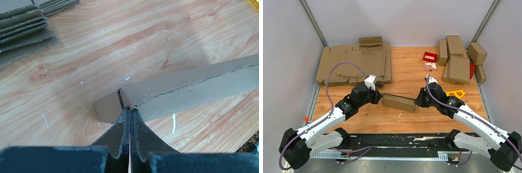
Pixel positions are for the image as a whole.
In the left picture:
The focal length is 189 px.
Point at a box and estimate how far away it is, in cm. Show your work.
Pixel: (197, 88)
Edge pixels: (194, 69), (202, 105)
Span in pixels = sqrt((202 - 194)**2 + (105 - 69)**2) = 37 px
Actual span ~ 3.7 cm
Distance from the camera = focal length * actual span / span in pixels = 189 * 3.7 / 37 = 18.9 cm
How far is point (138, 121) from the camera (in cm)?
11.2
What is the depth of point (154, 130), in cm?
29.9
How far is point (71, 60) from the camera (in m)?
0.273
